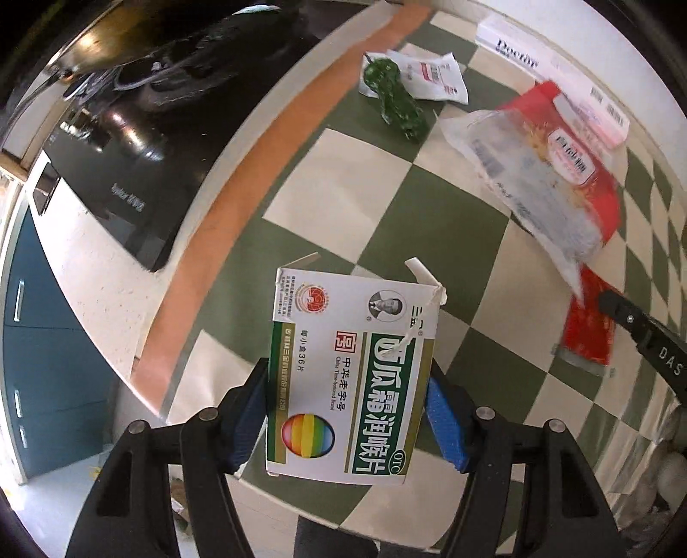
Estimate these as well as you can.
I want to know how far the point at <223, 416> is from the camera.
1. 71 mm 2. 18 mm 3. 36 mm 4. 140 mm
1.
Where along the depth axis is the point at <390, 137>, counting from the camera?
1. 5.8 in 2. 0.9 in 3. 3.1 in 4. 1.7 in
1.
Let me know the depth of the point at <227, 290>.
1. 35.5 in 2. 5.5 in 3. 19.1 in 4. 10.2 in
2.
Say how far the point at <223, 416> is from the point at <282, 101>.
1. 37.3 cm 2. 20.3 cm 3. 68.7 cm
2.
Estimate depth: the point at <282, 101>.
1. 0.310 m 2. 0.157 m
2.
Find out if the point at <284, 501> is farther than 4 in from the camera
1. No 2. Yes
2.
